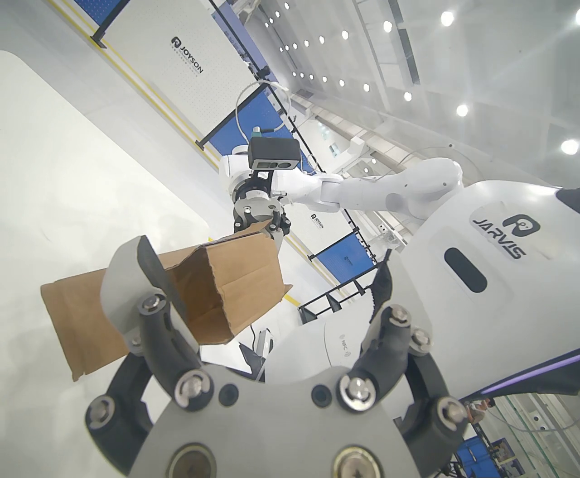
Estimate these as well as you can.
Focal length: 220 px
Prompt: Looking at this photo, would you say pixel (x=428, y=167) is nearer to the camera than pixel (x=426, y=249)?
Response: no

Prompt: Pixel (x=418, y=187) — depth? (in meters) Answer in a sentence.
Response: The range from the camera to pixel (x=418, y=187) is 0.427 metres.

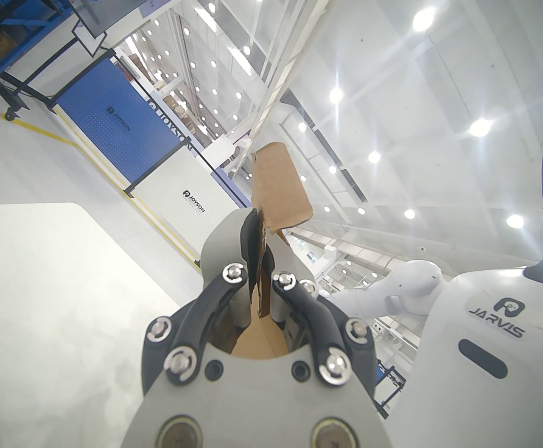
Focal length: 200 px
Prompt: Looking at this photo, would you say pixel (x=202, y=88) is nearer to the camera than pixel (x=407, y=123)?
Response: no

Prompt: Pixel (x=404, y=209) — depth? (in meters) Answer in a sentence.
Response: The range from the camera to pixel (x=404, y=209) is 4.551 metres.

